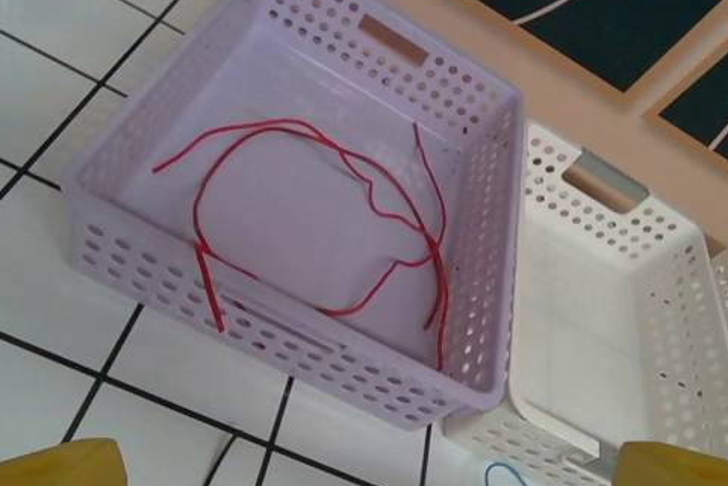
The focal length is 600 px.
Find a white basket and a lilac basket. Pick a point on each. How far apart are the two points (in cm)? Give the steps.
White basket: pixel (621, 339), depth ≈ 54.0 cm
Lilac basket: pixel (297, 44), depth ≈ 54.6 cm
Offset in the image plane ≈ 39.8 cm
Depth offset = 54.6 - 54.0 = 0.6 cm
Total distance = √(offset in the image plane² + depth offset²) = √(39.8² + 0.6²) = 39.8 cm
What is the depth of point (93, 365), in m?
0.32
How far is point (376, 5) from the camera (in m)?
0.51
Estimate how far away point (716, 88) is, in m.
0.56
